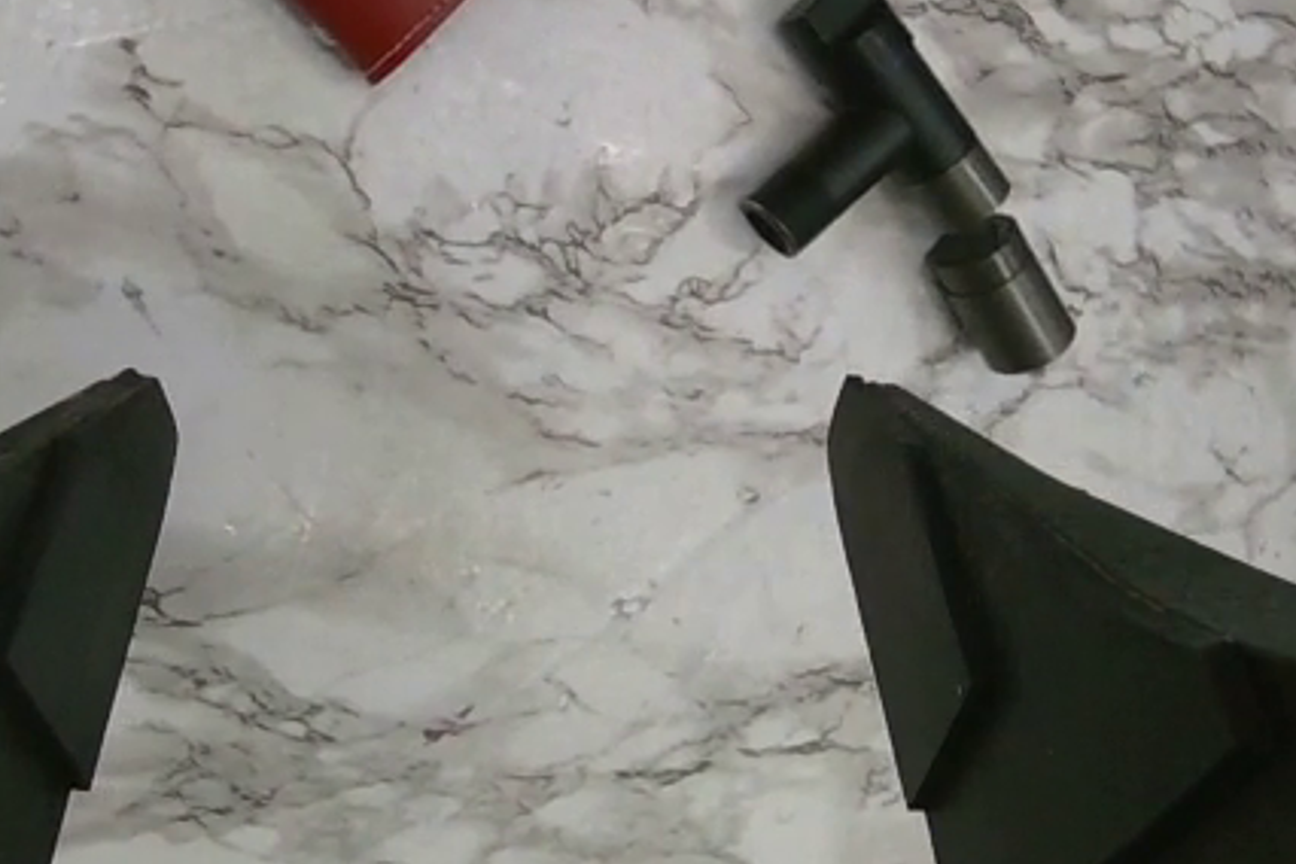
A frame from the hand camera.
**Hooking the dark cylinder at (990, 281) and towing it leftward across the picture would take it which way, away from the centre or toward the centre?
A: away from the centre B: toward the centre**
B

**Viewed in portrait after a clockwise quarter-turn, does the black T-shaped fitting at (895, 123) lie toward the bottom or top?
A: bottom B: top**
A

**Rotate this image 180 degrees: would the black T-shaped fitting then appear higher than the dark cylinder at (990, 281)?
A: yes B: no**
B

